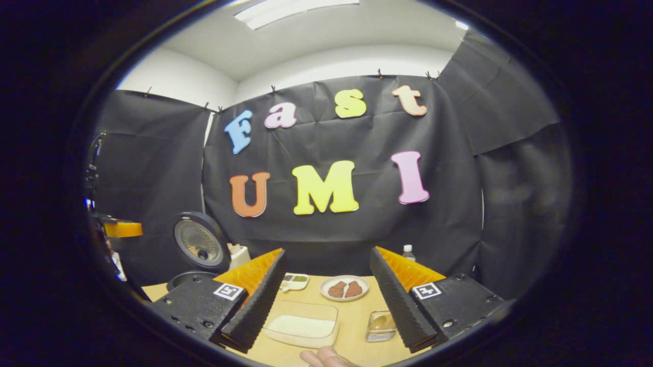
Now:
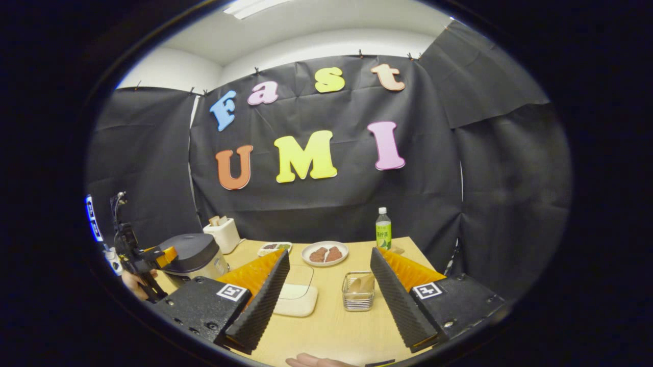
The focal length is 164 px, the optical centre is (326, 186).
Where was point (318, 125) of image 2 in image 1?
[338, 154]
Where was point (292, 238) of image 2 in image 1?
[309, 271]
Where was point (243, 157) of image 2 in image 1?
[258, 185]
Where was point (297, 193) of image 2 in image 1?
[316, 226]
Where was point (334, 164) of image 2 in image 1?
[356, 197]
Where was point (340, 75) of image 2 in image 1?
[360, 98]
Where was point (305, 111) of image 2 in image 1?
[325, 138]
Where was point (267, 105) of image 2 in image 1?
[285, 129]
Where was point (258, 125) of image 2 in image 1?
[276, 150]
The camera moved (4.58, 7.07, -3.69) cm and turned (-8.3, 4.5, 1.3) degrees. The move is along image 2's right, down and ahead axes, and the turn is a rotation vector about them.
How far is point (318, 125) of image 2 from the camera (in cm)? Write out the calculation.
Match in image 1: (338, 154)
Lens distortion: too large to triangulate
Estimated depth ≈ 88.9 cm
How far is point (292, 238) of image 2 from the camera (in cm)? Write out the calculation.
Match in image 1: (309, 271)
Lens distortion: too large to triangulate
Estimated depth ≈ 89.5 cm
